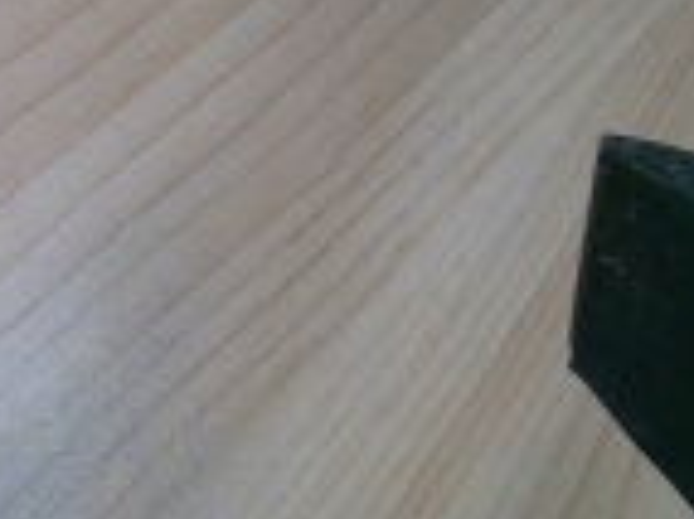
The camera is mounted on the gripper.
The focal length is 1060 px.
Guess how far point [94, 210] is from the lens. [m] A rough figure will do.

0.18 meters

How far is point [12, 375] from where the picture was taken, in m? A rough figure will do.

0.16 meters

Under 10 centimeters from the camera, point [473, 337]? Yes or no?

no

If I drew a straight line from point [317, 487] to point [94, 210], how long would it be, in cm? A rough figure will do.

6 centimeters

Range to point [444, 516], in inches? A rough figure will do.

7 inches

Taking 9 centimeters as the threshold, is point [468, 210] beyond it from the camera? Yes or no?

yes

